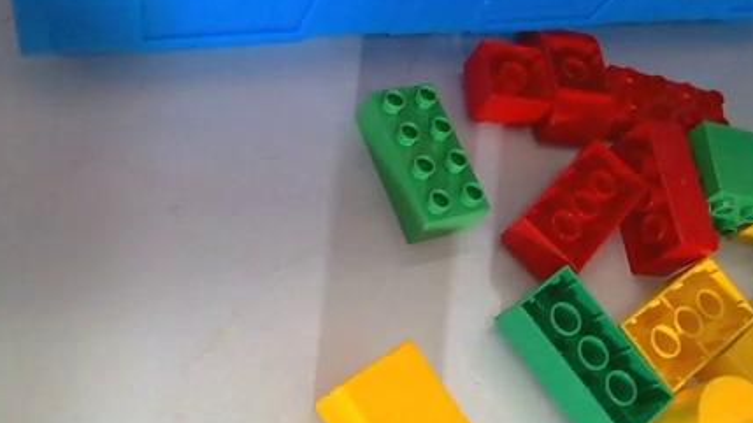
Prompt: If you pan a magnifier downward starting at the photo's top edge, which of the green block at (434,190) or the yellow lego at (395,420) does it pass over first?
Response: the green block

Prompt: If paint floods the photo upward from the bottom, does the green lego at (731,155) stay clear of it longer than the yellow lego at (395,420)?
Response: yes

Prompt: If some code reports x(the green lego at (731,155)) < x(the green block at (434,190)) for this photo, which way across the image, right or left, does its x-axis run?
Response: left

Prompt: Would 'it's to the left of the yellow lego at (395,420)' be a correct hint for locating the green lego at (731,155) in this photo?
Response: no

